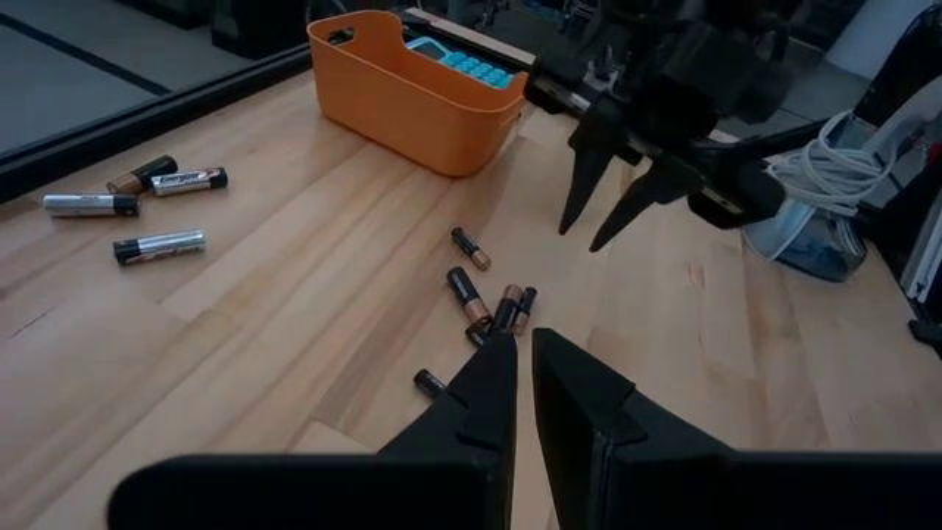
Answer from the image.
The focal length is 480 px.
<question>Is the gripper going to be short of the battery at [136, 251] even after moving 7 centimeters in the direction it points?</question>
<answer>Yes.</answer>
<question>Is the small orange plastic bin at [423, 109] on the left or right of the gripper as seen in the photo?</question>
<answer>With respect to the fingers, the small orange plastic bin at [423, 109] is located on the left.</answer>
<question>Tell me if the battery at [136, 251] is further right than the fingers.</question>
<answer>No.</answer>
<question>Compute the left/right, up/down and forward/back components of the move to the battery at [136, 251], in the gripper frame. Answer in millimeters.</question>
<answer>In the gripper frame, the offset from the fingertips to the battery at [136, 251] is 220 millimeters left, 34 millimeters down and 181 millimeters forward.</answer>
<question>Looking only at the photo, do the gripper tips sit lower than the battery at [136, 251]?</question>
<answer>Yes.</answer>
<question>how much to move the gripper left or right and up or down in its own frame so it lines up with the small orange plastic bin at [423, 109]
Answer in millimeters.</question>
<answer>To center the small orange plastic bin at [423, 109] on the tool axis, the gripper moves 56 millimeters left and 44 millimeters up.</answer>
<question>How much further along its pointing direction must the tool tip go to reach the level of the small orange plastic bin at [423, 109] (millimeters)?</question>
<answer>Counting only the direction the gripper points, the small orange plastic bin at [423, 109] is ahead of the jaw tips by 344 millimeters.</answer>
